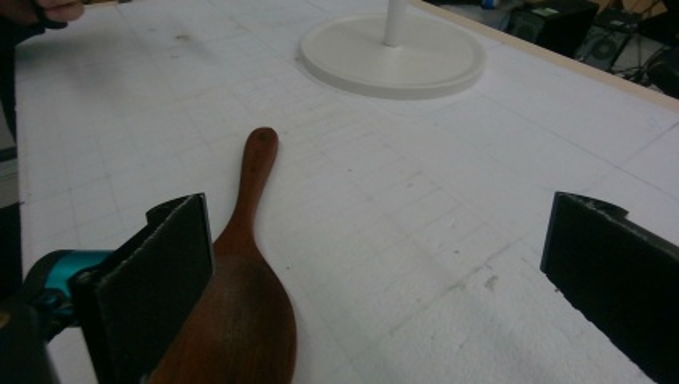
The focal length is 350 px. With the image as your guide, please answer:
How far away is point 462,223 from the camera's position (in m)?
0.215

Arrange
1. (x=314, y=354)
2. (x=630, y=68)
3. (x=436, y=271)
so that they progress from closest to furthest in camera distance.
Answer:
(x=314, y=354) → (x=436, y=271) → (x=630, y=68)

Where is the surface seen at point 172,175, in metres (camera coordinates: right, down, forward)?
(-0.117, -0.011, 0.244)

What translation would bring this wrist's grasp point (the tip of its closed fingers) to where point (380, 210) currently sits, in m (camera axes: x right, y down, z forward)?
(0.017, 0.006, 0.110)

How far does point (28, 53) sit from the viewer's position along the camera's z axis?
38.0 centimetres

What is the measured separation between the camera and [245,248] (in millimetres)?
179

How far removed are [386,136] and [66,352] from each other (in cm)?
23.5

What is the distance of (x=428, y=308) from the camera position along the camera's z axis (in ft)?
0.573

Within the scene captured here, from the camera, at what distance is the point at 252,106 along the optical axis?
0.311m

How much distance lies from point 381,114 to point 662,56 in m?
1.048

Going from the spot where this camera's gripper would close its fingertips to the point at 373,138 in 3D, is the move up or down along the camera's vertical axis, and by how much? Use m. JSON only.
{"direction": "up", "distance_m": 0.049}

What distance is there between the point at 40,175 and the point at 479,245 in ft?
0.974

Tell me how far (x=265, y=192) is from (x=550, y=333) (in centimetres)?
17.8

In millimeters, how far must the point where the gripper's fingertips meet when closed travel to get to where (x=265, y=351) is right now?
79

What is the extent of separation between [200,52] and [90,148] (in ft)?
0.604

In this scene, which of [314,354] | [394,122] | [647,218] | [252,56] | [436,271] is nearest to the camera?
[314,354]

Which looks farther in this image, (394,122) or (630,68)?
(630,68)

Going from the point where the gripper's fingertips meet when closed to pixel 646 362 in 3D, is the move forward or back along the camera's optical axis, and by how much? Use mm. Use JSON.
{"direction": "back", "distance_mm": 47}

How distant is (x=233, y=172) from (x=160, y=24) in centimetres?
33.2

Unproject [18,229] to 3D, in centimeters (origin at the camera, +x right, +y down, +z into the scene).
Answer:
(-20.1, 2.4, 21.7)

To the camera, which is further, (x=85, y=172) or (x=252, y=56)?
(x=252, y=56)

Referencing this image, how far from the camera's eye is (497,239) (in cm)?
20.7

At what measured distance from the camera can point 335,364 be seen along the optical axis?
154 mm

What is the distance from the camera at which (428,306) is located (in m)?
0.175

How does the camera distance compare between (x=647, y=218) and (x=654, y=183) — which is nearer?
(x=647, y=218)

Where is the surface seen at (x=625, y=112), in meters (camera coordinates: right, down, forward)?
(0.261, -0.072, 0.315)

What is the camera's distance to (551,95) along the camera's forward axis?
0.336 metres
